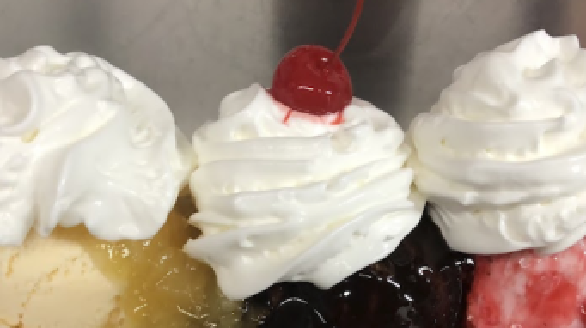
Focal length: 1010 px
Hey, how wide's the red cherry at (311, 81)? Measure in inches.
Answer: 0.8
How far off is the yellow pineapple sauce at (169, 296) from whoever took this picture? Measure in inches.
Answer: 10.1
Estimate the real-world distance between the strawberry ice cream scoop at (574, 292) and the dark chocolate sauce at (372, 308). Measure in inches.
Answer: 2.1
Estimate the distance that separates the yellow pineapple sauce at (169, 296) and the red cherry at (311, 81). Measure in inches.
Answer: 2.6
